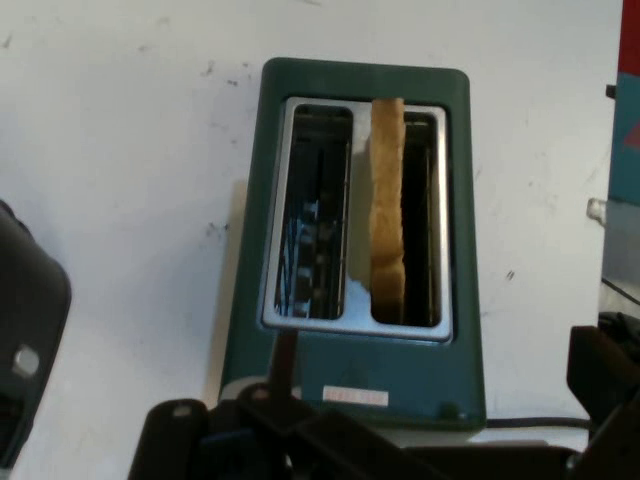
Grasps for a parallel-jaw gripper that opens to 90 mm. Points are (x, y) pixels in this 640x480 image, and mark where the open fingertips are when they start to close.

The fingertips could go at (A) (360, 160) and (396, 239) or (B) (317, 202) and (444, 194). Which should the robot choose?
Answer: B

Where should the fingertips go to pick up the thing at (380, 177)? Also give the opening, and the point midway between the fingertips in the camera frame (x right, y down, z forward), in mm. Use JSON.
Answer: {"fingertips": [[343, 199], [417, 200]], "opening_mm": 37, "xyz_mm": [30, -20, 300]}

